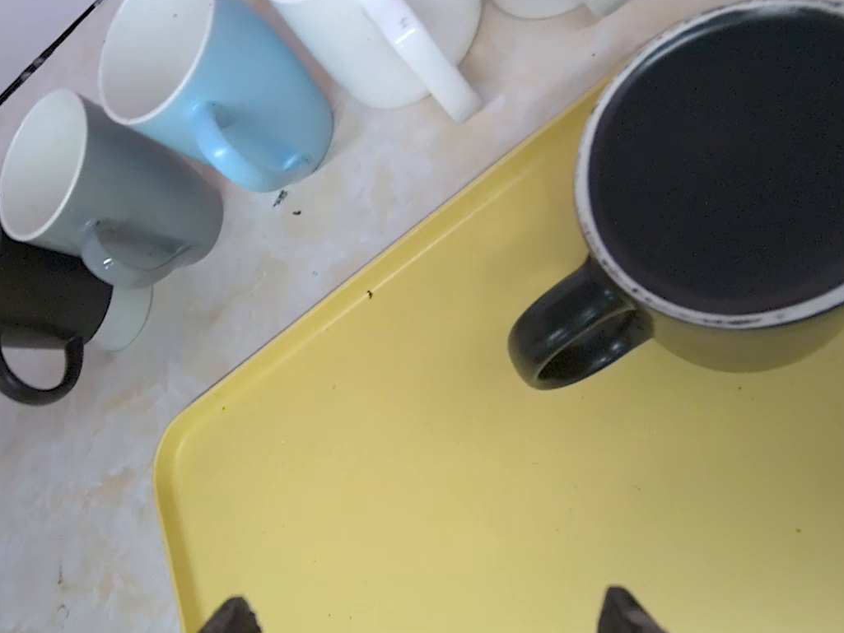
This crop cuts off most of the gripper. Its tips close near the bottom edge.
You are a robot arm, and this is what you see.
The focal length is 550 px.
What is the two-direction offset between the gripper axis and the dark mug? Reply in plain English.
Answer:
The move is 3.2 inches right and 2.2 inches up.
Advance the TCP 10 inches along its approach direction: would it remain short of the yellow tray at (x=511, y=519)?
Answer:
Nope
In the left-right direction, how far is the yellow tray from the fingers? Reply in plain English.
Answer:
1.4 inches right, more or less.
By how much should the gripper move forward to bring its tips level with the dark mug? Reply in plain English.
Answer:
2.9 inches ahead.
